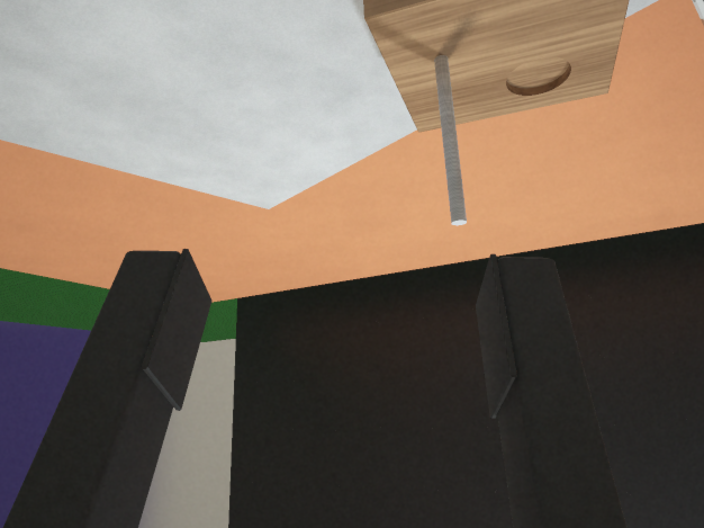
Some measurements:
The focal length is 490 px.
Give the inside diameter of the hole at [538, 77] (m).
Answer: 0.024
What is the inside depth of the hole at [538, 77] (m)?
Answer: 0.003
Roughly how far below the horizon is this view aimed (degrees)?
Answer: 15
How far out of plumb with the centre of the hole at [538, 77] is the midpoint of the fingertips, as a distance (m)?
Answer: 0.085
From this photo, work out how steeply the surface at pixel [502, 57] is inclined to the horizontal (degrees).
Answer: 0
